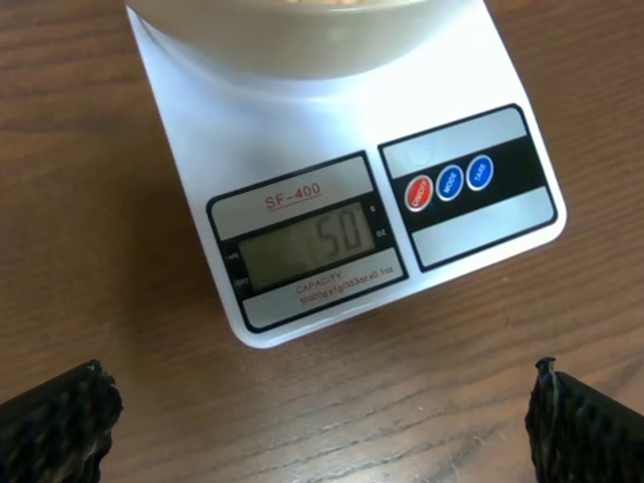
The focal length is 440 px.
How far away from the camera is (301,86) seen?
6.71 inches

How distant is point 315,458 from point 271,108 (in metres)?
0.141

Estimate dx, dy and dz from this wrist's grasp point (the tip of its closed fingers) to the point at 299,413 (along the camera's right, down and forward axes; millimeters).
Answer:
(-9, 37, 82)

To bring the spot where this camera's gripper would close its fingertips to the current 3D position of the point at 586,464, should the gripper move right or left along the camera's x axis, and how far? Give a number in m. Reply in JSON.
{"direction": "right", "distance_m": 0.049}

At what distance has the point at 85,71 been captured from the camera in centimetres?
19.6

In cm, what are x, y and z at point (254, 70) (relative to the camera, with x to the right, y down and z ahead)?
(-2.5, -6.4, 16.3)

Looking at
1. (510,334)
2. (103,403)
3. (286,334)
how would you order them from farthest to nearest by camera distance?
(510,334) → (286,334) → (103,403)

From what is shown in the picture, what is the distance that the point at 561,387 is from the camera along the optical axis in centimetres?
8.7

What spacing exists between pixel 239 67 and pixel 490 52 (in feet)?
0.353

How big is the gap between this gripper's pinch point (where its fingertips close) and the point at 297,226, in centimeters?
8.6

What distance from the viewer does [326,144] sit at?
6.84 inches

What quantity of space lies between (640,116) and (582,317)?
0.354 ft

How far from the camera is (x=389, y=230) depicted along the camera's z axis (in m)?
0.176

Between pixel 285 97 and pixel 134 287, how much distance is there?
9.9 cm

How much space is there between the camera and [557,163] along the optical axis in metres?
0.207

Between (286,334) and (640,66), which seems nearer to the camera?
(286,334)

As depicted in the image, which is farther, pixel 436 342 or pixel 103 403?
pixel 436 342

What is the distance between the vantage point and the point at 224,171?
169 mm

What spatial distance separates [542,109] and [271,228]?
147 millimetres

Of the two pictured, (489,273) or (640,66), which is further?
(640,66)

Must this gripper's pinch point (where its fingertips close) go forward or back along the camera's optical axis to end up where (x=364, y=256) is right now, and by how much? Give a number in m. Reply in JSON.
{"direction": "forward", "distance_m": 0.079}

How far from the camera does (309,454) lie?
17.5 cm

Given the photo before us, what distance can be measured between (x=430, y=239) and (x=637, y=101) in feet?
0.461

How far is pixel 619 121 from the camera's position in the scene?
8.40 inches

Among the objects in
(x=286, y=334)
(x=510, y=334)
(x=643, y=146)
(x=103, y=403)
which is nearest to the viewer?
(x=103, y=403)

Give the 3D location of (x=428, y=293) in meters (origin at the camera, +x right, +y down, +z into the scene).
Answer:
(0.047, 0.023, 0.190)

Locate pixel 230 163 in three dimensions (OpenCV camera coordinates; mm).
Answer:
(-35, -30, 169)
